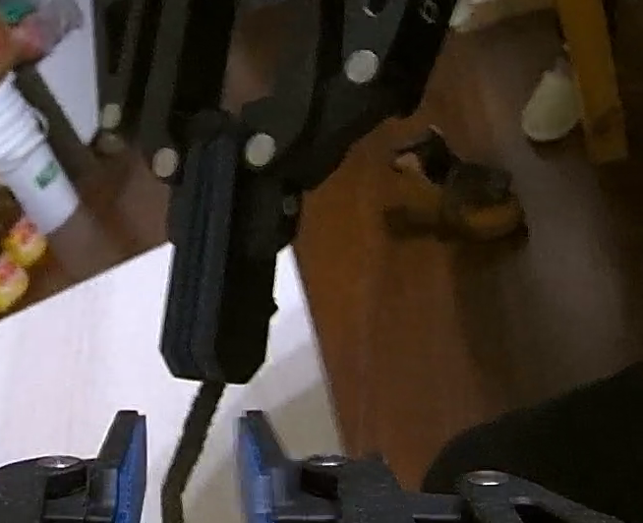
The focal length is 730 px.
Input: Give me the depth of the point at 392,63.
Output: approx. 0.137 m
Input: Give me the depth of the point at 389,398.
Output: approx. 1.162 m
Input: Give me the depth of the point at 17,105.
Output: approx. 1.976 m
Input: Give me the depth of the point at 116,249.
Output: approx. 1.876 m
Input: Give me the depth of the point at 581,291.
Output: approx. 1.171 m
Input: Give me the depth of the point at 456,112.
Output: approx. 1.768 m
